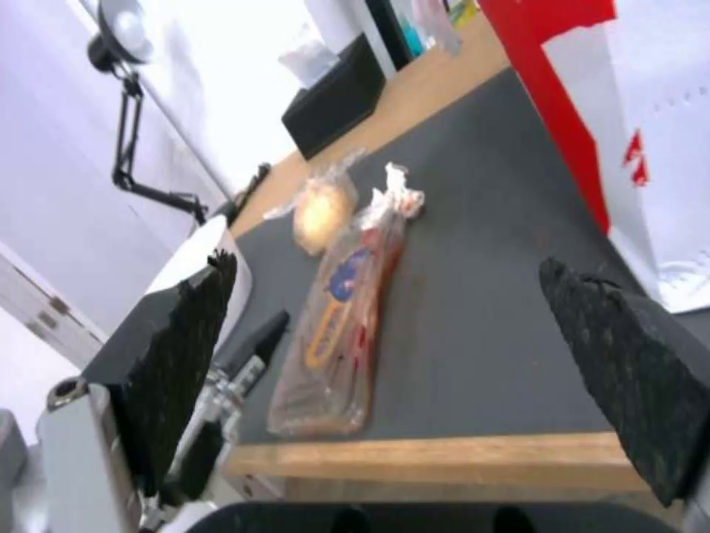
Q: the camera and point 499,110 less than 90 cm apart?
(a) Yes
(b) No
A: a
Q: Give the depth of the bread bag at 336,327 relative to the camera.
(a) 128.9 cm
(b) 33.3 cm
(c) 65.5 cm
A: b
Q: how far away is point 499,110 from the bread bag at 336,327
(a) 18.5 cm
(b) 7.6 cm
(c) 28.8 cm
(d) 11.9 cm
A: c
Q: Please tell me the depth of point 40,190 as seen from the camera.
(a) 102.8 cm
(b) 60.8 cm
A: a
Q: Judging by depth only, is point 233,210 nearer to the viewer than point 677,368?
(a) No
(b) Yes
A: a
Q: Let me check the distance from point 173,194 to point 233,210.
(a) 16.8 cm
(b) 34.5 cm
(c) 8.1 cm
A: a
